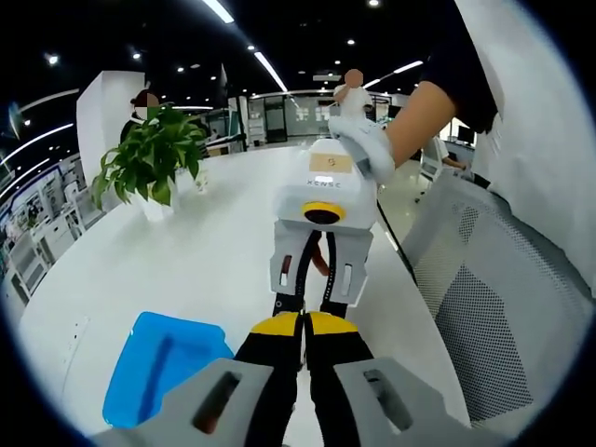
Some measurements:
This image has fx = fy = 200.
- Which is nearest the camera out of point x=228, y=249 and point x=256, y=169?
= point x=228, y=249
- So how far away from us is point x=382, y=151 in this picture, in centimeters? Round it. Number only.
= 11
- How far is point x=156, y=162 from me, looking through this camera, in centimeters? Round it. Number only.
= 38
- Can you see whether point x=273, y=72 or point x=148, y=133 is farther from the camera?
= point x=273, y=72
